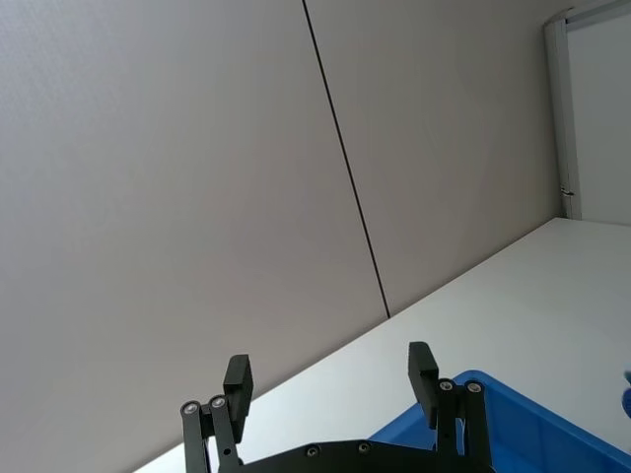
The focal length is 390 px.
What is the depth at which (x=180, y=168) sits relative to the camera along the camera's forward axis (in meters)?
0.443

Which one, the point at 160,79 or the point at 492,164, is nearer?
the point at 160,79

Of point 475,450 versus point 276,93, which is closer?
point 475,450

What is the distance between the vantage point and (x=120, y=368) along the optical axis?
441mm

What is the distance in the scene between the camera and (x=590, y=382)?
393mm

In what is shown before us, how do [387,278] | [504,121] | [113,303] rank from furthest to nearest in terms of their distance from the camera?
1. [504,121]
2. [387,278]
3. [113,303]

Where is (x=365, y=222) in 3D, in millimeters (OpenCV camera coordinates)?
(71, -12, 574)

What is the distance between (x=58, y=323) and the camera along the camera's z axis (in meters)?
0.406

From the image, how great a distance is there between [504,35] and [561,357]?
51.3cm

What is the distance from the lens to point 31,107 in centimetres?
37.1

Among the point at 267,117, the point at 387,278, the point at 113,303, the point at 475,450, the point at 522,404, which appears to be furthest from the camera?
the point at 387,278

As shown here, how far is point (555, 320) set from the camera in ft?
1.625

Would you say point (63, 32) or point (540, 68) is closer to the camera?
point (63, 32)

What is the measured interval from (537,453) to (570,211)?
566mm

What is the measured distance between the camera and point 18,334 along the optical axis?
1.280ft

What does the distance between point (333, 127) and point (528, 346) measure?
370mm

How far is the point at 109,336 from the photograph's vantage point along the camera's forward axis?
43.2 cm

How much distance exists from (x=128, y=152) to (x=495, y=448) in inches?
18.45

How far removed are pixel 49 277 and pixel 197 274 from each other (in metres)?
0.150

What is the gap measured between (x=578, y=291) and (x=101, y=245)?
24.15 inches

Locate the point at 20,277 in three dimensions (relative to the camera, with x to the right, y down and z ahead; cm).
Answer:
(-29.7, 4.7, 38.5)

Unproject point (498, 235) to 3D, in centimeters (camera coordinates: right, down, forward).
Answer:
(33.3, 0.8, 71.1)

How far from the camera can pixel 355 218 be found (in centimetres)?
56.4
